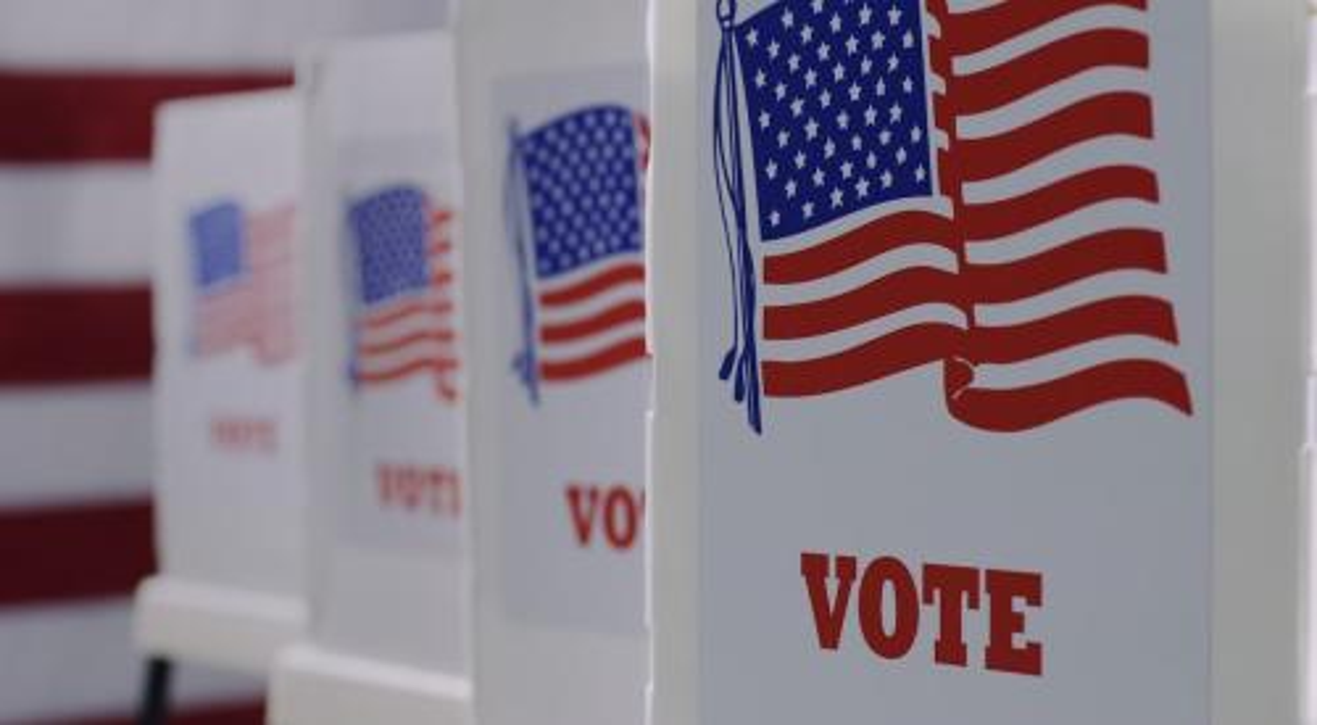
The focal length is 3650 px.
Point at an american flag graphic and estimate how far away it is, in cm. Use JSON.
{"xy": [580, 243], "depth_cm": 217.6}
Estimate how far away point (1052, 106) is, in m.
1.689
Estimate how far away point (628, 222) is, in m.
2.155
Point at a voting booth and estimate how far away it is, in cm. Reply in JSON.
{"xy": [225, 383], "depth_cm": 315.7}
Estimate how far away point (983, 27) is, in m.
1.720
